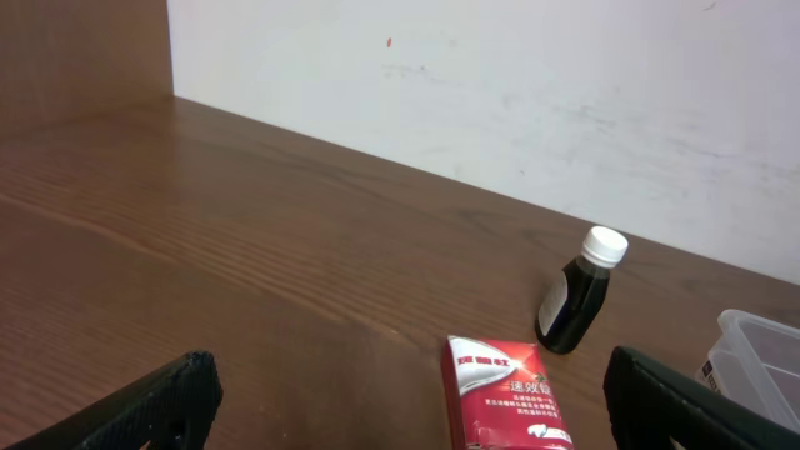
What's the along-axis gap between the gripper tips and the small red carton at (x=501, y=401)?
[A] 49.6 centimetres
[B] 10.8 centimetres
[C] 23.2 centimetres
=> [B]
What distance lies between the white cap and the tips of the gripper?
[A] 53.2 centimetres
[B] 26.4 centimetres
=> [B]
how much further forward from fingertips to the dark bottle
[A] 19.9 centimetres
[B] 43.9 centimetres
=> [A]
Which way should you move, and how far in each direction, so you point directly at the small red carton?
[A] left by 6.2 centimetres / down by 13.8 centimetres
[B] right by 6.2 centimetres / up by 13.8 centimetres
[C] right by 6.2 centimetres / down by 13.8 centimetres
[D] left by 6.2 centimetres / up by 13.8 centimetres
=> [C]
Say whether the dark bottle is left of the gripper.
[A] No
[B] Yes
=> [A]
